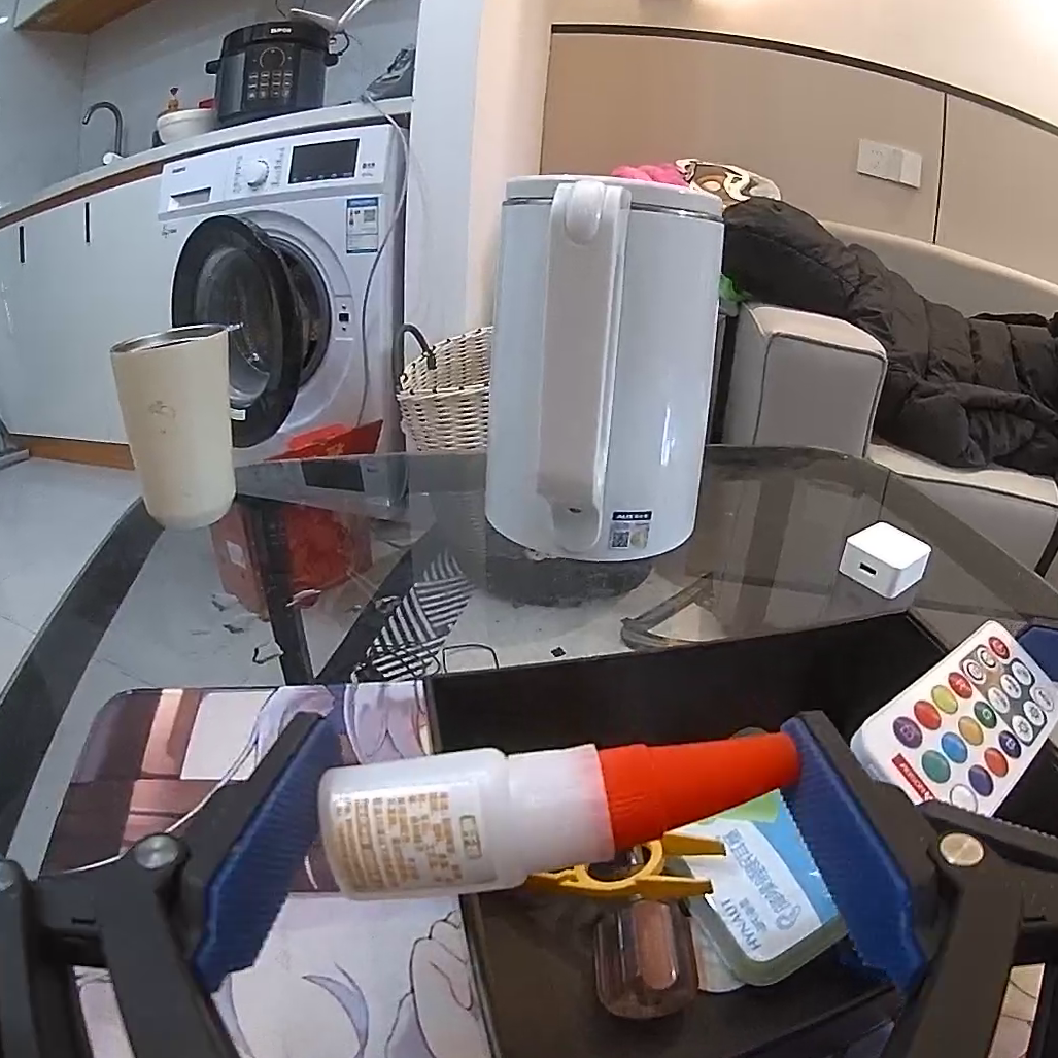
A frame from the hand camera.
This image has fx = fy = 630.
With the gripper opened to 30 centimetres, will the white kettle fit between the fingers? Answer in JSON.
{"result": true}

Not the pixel distance, the real one: how far is the white kettle located at (608,268) from the cream tumbler located at (167,375) in cm? Answer in JSON.
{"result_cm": 27.1}

How distant is the orange cap located at (659,789) from the glue bottle located at (465,822) in cm? Answer in JSON.
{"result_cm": 3.2}

